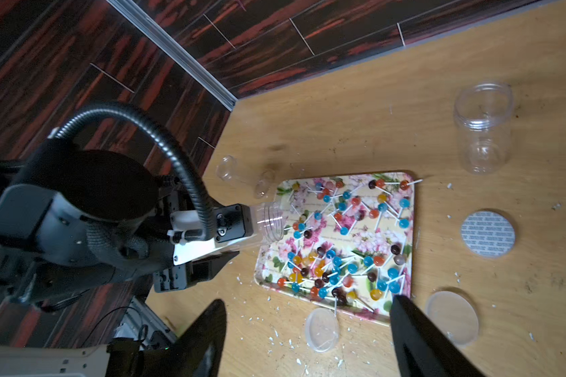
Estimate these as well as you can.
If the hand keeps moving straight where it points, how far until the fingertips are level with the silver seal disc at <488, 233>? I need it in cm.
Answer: 16.2 centimetres
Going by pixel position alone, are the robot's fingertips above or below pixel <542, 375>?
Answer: above
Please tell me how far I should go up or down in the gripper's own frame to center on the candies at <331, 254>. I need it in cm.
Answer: down: 18.6 centimetres
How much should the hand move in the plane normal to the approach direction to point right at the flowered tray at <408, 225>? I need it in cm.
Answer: right: 15.4 centimetres, down: 11.9 centimetres
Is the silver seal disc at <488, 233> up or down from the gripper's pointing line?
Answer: down
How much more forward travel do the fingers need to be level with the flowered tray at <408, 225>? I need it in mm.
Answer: 214 millimetres
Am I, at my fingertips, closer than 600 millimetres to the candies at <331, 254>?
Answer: yes
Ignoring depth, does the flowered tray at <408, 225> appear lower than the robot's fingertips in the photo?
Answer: no
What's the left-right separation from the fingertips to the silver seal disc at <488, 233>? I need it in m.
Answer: right: 0.226 metres
